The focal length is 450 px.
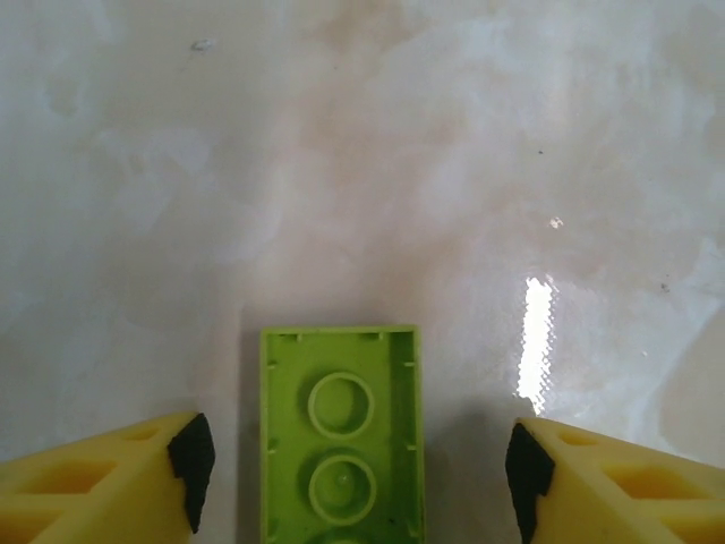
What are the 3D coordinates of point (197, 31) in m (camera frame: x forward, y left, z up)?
(0.110, 0.039, 0.061)

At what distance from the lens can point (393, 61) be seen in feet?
0.36

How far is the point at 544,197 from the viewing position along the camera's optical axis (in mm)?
108

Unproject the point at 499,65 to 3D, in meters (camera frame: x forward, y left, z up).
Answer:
(0.111, -0.036, 0.053)

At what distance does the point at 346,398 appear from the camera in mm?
93

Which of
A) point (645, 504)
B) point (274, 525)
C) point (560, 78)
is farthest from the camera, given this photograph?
point (560, 78)

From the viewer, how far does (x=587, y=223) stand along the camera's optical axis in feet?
0.35

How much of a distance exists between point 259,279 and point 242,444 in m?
0.04

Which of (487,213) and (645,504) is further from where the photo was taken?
(487,213)

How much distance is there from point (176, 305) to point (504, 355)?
0.252 ft

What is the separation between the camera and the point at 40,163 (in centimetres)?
10.5

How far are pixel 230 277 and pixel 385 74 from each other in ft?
0.20

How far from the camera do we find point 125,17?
0.360 ft

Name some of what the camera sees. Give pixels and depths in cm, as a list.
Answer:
- table (363, 170): 10.7 cm

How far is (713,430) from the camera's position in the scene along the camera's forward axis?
10.2 cm

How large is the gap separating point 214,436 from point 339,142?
0.243 ft

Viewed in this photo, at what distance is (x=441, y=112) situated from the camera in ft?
0.36

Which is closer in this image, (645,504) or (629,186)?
(645,504)
